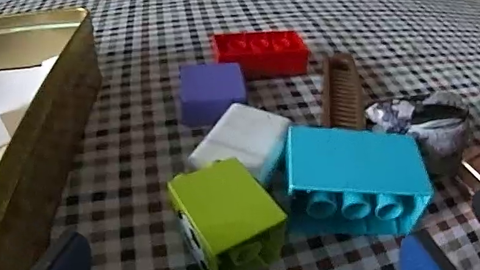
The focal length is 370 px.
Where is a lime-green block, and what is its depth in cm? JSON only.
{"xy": [232, 224], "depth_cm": 12.6}
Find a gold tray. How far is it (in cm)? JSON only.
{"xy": [8, 233], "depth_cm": 11.6}
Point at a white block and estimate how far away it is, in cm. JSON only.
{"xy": [249, 133], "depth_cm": 17.7}
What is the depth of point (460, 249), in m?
0.15
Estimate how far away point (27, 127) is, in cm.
13.9
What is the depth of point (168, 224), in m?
0.16
